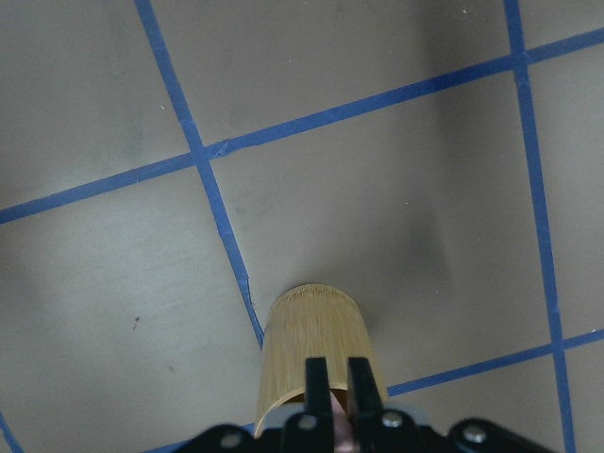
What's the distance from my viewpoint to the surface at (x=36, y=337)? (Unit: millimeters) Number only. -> 357
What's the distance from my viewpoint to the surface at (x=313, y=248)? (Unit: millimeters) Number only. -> 343
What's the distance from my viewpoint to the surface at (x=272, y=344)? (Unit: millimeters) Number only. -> 285
